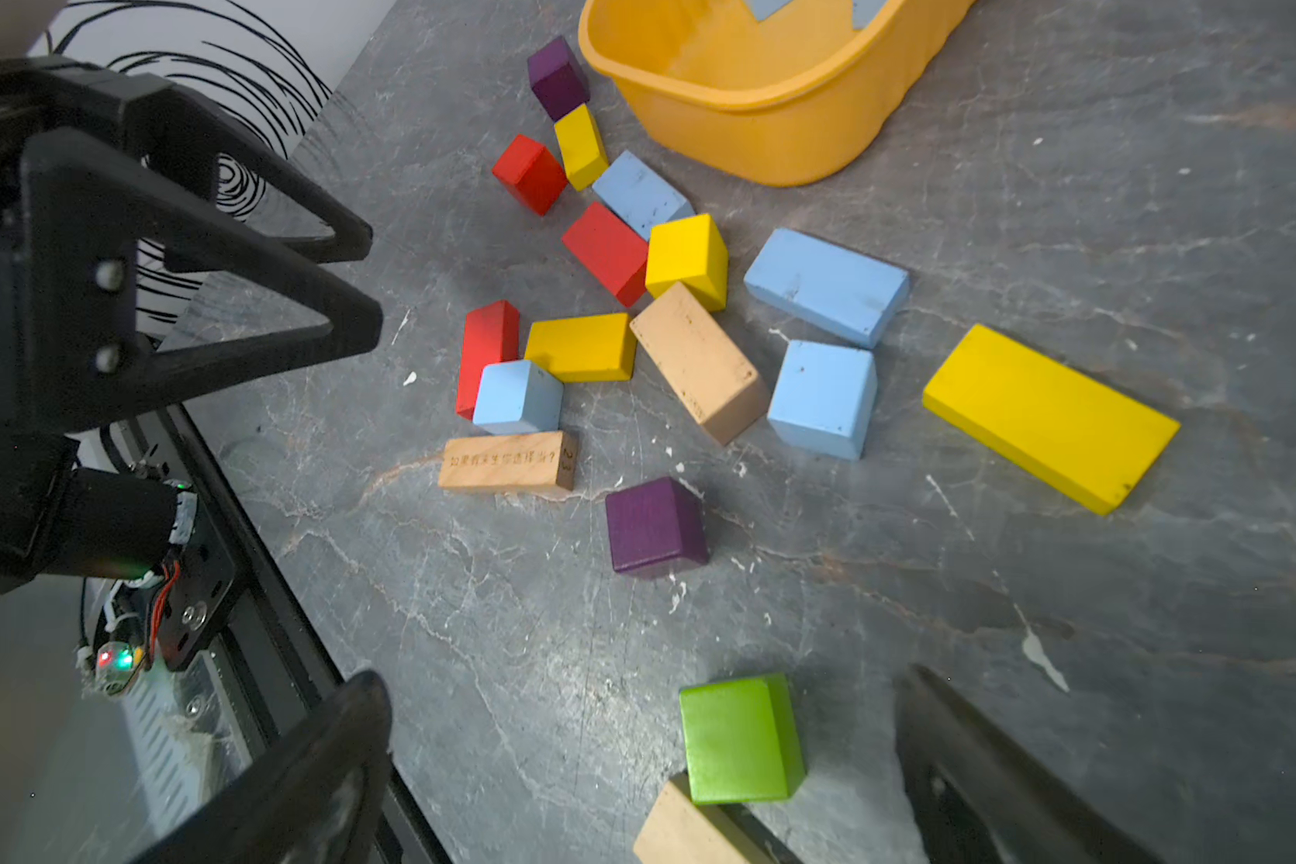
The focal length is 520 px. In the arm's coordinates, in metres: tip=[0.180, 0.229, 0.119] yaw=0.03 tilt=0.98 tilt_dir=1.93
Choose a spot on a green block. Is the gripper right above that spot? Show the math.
Green block: at (746, 765)
Where the gripper would land: (756, 681)
Gap right in the picture ~ -0.005 m
Gap up in the picture ~ -0.021 m
Picture right, in the arm's axes = (cos(yaw), sin(yaw)) = (cos(0.03), sin(0.03)) = (1.000, 0.030)
Picture up, in the arm's axes = (-sin(yaw), cos(yaw)) = (-0.030, 1.000)
Move = gap right * picture right + gap up * picture up = -0.005 * (1.000, 0.030) + (-0.021) * (-0.030, 1.000) = (-0.004, -0.021) m
New position = tip + move = (0.180, 0.229) + (-0.004, -0.021) = (0.176, 0.208) m
Length of the move = sqrt((-0.004)**2 + (-0.021)**2) = 0.021 m
Lined up (within 0.02 m)? 0.021 >= 0.02, so no
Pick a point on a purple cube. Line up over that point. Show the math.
Purple cube: at (653, 513)
Where the gripper would land: (756, 681)
Gap right in the picture ~ -0.034 m
Gap up in the picture ~ 0.051 m
Picture right, in the arm's axes = (cos(yaw), sin(yaw)) = (cos(0.03), sin(0.03)) = (1.000, 0.030)
Picture up, in the arm's axes = (-sin(yaw), cos(yaw)) = (-0.030, 1.000)
Move = gap right * picture right + gap up * picture up = -0.034 * (1.000, 0.030) + 0.051 * (-0.030, 1.000) = (-0.036, 0.050) m
New position = tip + move = (0.180, 0.229) + (-0.036, 0.050) = (0.144, 0.279) m
Length of the move = sqrt((-0.036)**2 + 0.050**2) = 0.062 m
Lined up before moving (within 0.02 m)? 0.062 >= 0.02, so no
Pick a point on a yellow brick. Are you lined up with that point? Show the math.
Yellow brick: at (1087, 439)
Where the gripper would land: (756, 681)
Gap right in the picture ~ 0.104 m
Gap up in the picture ~ 0.062 m
Picture right, in the arm's axes = (cos(yaw), sin(yaw)) = (cos(0.03), sin(0.03)) = (1.000, 0.030)
Picture up, in the arm's axes = (-sin(yaw), cos(yaw)) = (-0.030, 1.000)
Move = gap right * picture right + gap up * picture up = 0.104 * (1.000, 0.030) + 0.062 * (-0.030, 1.000) = (0.102, 0.065) m
New position = tip + move = (0.180, 0.229) + (0.102, 0.065) = (0.282, 0.294) m
Length of the move = sqrt(0.102**2 + 0.065**2) = 0.121 m
Lined up (within 0.02 m)? 0.121 >= 0.02, so no
